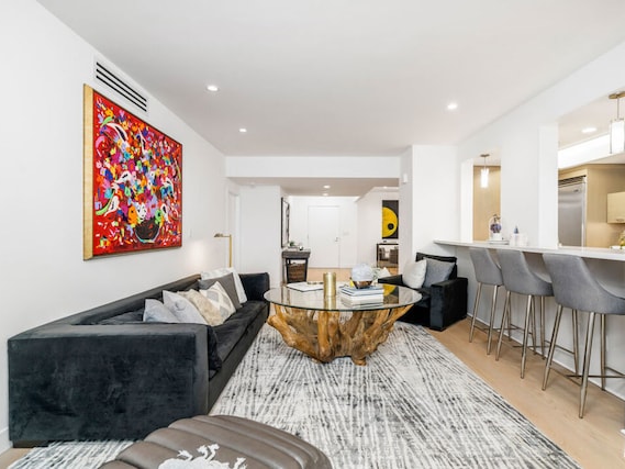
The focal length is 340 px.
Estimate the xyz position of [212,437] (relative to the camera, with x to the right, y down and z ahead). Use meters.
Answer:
(-0.36, 0.73, 1.25)

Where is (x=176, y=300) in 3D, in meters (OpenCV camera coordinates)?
(-0.99, 0.48, 2.53)

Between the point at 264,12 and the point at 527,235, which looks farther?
the point at 527,235

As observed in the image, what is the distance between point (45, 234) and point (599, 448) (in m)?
3.31

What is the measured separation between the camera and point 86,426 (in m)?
1.85

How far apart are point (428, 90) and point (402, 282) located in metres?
2.57

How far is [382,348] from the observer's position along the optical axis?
336cm

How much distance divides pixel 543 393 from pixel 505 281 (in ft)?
2.95

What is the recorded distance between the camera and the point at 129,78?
2892mm

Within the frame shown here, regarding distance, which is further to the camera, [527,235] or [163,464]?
[527,235]

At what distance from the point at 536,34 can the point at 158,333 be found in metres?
2.94

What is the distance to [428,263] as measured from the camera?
4.51 meters

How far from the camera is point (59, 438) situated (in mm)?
1853

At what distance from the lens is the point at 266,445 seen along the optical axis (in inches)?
47.3

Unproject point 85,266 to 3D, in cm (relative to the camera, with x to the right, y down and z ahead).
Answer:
(-152, 21, 235)

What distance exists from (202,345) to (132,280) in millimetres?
1356

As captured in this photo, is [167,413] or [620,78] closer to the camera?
[167,413]

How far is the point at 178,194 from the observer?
3699mm

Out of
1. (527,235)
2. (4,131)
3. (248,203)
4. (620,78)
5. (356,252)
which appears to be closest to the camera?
(4,131)

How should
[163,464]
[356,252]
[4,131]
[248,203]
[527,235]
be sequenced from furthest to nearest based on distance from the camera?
[356,252]
[248,203]
[527,235]
[4,131]
[163,464]

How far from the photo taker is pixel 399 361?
9.91 feet

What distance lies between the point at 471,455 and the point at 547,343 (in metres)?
1.92

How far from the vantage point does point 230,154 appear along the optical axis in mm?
5650
